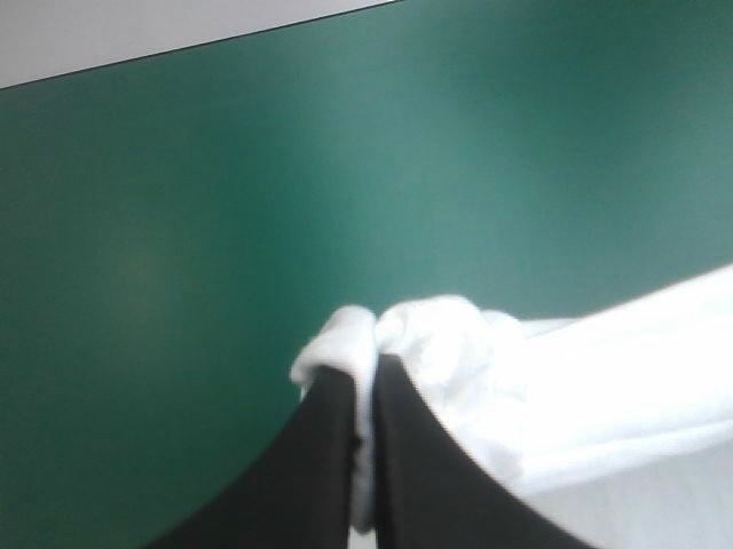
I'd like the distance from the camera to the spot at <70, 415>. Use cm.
29.3
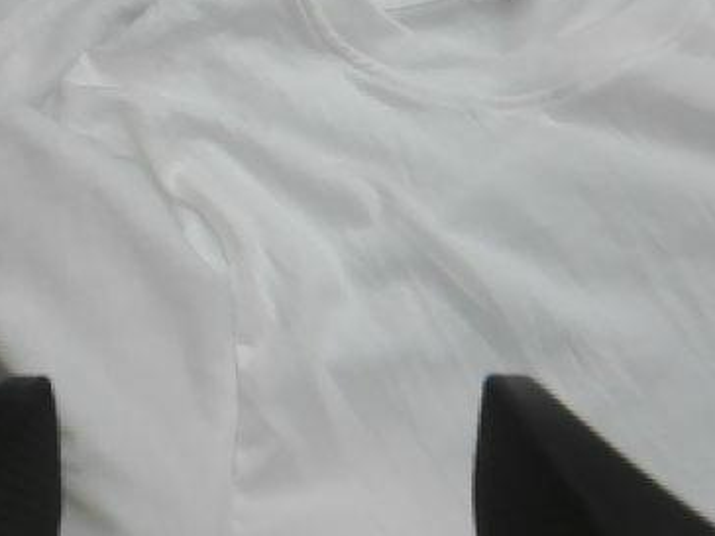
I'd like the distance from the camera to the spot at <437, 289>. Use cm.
34.0
